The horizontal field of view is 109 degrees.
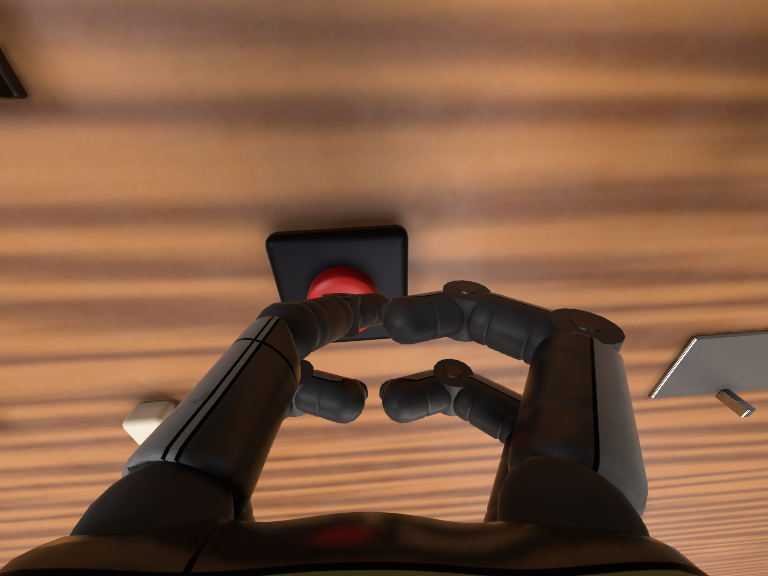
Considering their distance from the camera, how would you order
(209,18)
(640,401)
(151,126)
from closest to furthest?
(209,18)
(151,126)
(640,401)

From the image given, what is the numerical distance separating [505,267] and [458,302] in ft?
0.53

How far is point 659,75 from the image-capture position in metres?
0.16

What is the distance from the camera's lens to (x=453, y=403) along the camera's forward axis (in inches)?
4.17

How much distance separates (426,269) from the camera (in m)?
0.22

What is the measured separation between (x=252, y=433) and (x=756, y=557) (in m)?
1.60

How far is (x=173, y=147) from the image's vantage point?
0.545 ft

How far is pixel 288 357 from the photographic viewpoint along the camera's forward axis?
66 millimetres

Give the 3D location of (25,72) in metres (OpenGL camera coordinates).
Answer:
(-0.188, 0.113, -0.144)

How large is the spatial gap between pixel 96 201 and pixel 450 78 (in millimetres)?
236

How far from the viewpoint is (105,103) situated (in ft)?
0.50

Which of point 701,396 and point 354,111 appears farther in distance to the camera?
point 701,396

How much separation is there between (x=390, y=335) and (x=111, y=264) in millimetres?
235

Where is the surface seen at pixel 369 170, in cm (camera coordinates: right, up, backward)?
(-1.0, 7.7, -18.1)

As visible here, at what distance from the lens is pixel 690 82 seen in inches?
6.59

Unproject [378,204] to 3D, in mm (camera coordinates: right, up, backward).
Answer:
(-4, 59, -193)

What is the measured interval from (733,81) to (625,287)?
0.490 ft

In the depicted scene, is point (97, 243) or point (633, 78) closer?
point (633, 78)

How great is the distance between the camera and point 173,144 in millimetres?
165

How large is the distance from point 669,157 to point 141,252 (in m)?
0.38

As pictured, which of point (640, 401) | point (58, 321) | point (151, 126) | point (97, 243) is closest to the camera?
point (151, 126)

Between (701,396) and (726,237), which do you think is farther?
(701,396)

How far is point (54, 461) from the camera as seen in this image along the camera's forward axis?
0.33 meters
